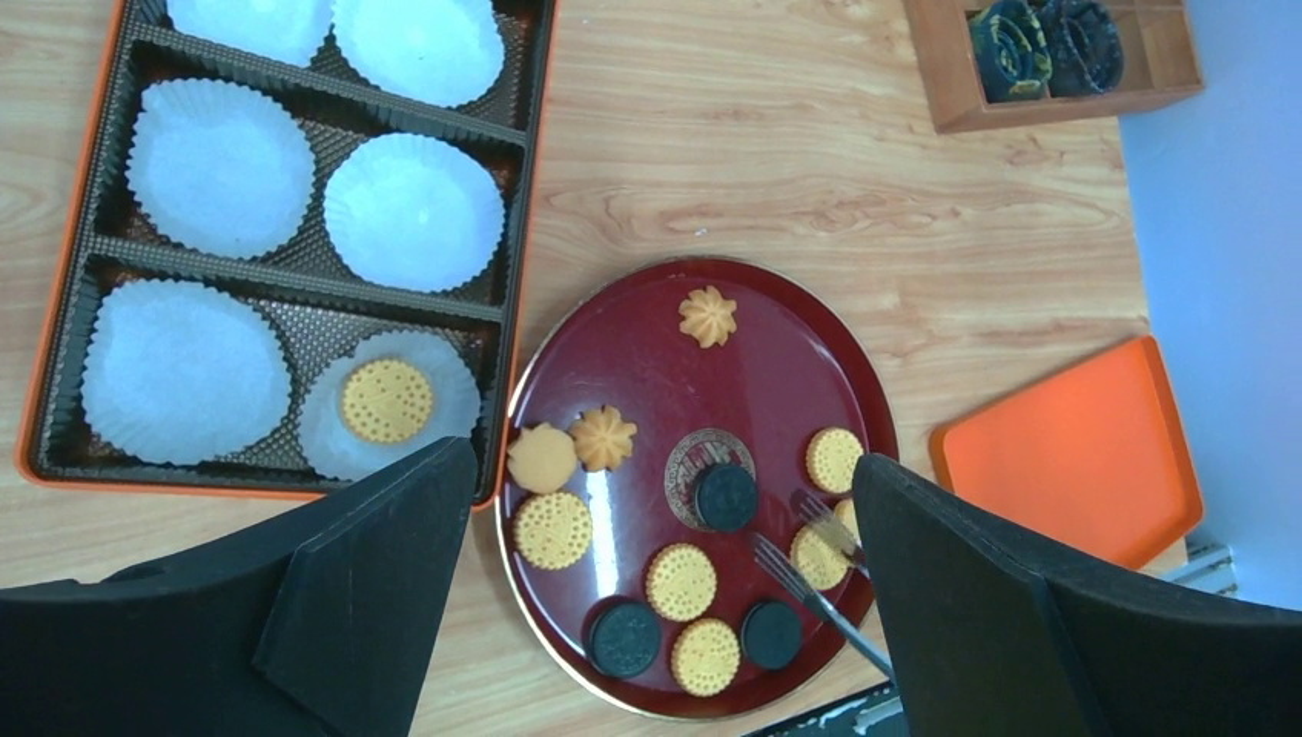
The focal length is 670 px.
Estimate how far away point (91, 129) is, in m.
0.287
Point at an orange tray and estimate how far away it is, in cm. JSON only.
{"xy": [1064, 459], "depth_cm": 61.2}
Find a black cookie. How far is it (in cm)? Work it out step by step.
Location: (621, 633)
Edge pixels: (622, 602), (622, 677)
Apparent size = 677 - 602 = 75 px
True size ≈ 4.5 cm
Distance = focal length * true size / apparent size = 670 * 4.5 / 75 = 40.2 cm
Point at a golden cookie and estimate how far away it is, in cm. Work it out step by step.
Location: (707, 651)
Edge pixels: (679, 684), (731, 631)
Apparent size = sqrt((731 - 679)^2 + (684 - 631)^2) = 74 px
True size ≈ 4.7 cm
Distance = focal length * true size / apparent size = 670 * 4.7 / 74 = 42.6 cm
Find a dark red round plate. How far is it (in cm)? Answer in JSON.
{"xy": [734, 403], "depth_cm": 46.9}
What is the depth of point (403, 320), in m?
0.373
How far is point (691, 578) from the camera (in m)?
0.432
